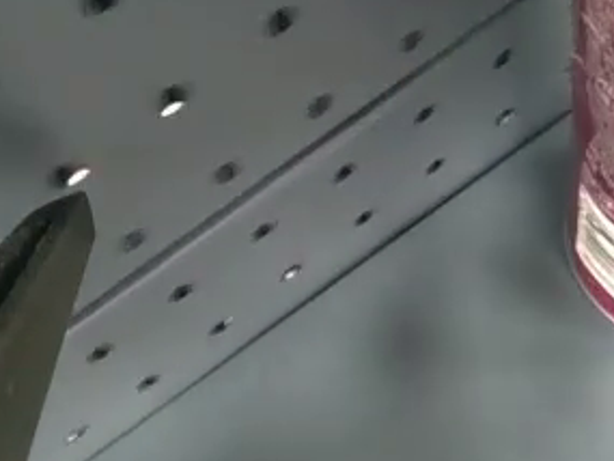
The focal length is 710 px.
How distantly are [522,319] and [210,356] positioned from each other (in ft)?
0.289

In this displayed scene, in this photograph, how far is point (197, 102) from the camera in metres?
0.142

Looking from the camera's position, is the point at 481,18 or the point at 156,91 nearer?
the point at 156,91

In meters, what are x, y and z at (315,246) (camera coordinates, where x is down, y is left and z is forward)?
(0.004, -0.003, 0.197)

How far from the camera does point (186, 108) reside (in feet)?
0.465

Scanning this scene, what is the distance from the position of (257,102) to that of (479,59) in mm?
63

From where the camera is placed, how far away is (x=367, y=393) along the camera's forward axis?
0.193m

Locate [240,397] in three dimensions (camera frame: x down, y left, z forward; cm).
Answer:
(4.8, 1.9, 20.3)

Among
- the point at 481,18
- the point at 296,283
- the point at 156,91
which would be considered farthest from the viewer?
the point at 296,283

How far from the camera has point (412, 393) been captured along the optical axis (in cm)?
18.9

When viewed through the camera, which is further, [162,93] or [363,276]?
[363,276]

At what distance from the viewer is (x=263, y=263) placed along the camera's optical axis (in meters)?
0.189

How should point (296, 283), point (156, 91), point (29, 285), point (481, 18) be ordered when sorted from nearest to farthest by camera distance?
point (29, 285), point (156, 91), point (481, 18), point (296, 283)

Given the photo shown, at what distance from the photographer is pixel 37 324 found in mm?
103

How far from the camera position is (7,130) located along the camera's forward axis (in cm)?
12.4

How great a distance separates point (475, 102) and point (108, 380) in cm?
12.2

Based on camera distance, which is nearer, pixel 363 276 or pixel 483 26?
pixel 483 26

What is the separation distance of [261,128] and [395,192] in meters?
0.057

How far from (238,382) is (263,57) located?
0.330 ft

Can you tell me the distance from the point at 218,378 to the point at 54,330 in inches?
4.02

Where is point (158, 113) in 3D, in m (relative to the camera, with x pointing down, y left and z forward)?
(-0.023, 0.029, 0.139)

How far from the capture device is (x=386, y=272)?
21.0cm

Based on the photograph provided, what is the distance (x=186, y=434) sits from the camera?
202 millimetres
